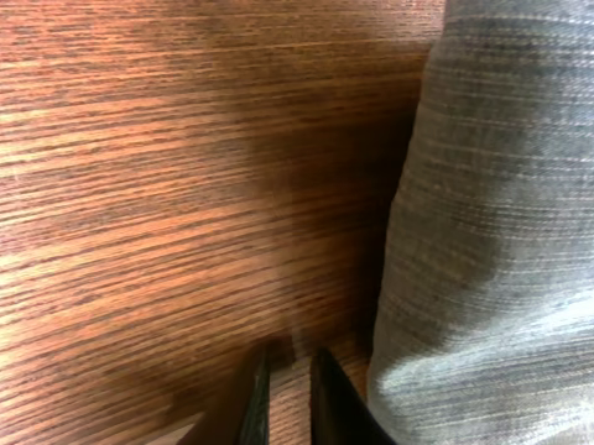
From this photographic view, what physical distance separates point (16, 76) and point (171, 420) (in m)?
0.08

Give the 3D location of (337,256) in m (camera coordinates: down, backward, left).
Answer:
(0.009, -0.104, -0.010)

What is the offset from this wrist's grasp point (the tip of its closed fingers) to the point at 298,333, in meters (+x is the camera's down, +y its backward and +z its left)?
(-0.006, -0.008, -0.002)

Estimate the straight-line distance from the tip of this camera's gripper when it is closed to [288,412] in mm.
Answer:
19

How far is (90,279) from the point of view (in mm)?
81

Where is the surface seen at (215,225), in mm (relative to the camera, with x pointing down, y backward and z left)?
(1, -90, 18)

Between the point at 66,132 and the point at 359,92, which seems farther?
the point at 359,92

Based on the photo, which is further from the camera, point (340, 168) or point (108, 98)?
point (340, 168)

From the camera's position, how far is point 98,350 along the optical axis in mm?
83

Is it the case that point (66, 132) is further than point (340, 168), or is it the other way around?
point (340, 168)

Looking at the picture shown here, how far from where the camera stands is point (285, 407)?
0.343 feet

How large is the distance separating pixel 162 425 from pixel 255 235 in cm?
4.9

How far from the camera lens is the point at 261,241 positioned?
0.10 m

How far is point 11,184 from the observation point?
73 mm

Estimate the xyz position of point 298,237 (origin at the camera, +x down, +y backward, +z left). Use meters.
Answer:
(0.004, -0.099, 0.000)

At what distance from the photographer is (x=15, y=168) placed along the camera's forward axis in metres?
0.07

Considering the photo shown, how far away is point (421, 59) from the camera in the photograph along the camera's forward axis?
10.6 cm

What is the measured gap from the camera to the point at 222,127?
0.09 meters

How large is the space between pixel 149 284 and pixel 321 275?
42 mm

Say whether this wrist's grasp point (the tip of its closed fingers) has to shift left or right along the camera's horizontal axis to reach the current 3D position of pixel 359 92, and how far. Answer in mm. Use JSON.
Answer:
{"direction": "right", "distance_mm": 17}

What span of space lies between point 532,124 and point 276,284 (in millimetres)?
63

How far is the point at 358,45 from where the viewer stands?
9.8 centimetres

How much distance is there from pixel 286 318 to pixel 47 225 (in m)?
0.06
